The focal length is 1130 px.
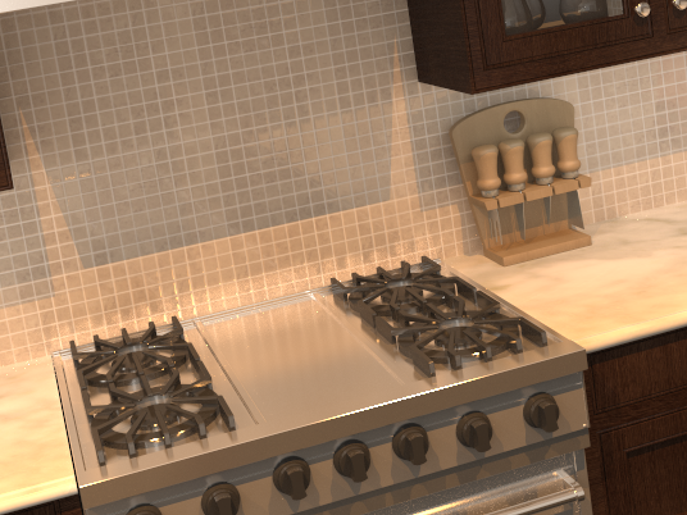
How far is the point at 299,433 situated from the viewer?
6.41ft

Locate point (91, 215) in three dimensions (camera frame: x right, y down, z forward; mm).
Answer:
(-542, -89, 2433)

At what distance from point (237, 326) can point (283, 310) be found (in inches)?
4.5

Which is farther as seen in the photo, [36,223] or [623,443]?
[36,223]

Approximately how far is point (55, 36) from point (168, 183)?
0.40 m

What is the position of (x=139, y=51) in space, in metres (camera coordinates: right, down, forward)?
(-0.44, -0.44, 2.38)

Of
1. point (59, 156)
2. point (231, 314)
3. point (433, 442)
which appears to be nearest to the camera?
point (433, 442)

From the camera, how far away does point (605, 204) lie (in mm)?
2820

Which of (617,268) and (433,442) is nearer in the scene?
(433,442)

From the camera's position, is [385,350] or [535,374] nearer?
[535,374]

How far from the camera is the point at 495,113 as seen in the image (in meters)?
2.60

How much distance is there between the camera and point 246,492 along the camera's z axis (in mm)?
1970

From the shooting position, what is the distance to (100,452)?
1914 millimetres

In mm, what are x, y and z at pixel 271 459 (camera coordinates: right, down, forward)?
(-123, 334, 1970)

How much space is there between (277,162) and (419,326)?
0.52 meters

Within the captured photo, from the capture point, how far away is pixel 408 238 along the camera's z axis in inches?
105

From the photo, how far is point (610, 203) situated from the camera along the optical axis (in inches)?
111

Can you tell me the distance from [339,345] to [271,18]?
0.73 metres

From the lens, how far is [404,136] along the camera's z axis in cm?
261

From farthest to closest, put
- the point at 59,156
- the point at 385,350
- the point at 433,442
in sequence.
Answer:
the point at 59,156 > the point at 385,350 > the point at 433,442

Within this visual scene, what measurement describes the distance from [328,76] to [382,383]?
2.53 feet

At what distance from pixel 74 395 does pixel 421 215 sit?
35.5 inches

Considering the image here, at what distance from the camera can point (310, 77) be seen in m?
2.51
